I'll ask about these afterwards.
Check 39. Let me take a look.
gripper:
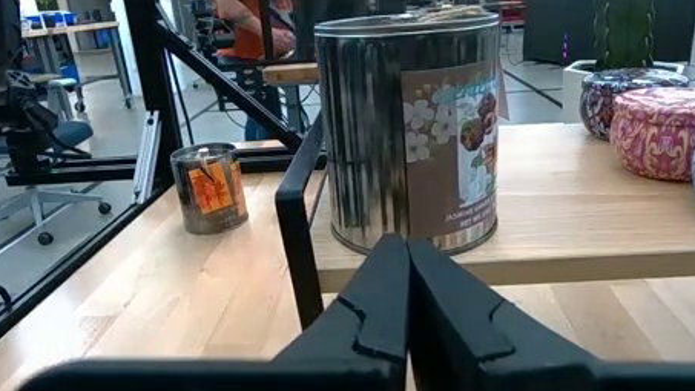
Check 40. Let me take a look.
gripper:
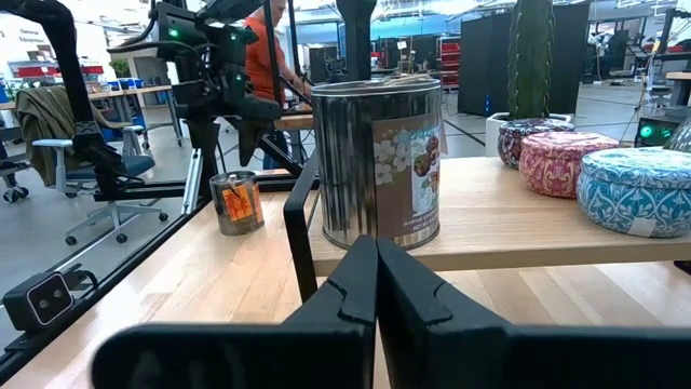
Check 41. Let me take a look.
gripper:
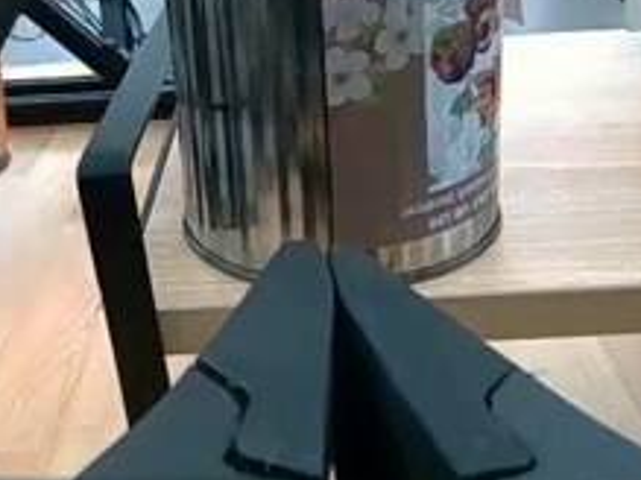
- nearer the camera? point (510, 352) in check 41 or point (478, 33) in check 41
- point (478, 33) in check 41
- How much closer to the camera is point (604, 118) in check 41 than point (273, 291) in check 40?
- 13.2 centimeters
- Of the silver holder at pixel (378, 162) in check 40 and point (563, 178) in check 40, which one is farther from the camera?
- point (563, 178) in check 40
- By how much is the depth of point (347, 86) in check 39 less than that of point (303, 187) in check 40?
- 2.8 centimeters
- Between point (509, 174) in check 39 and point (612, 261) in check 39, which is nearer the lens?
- point (612, 261) in check 39
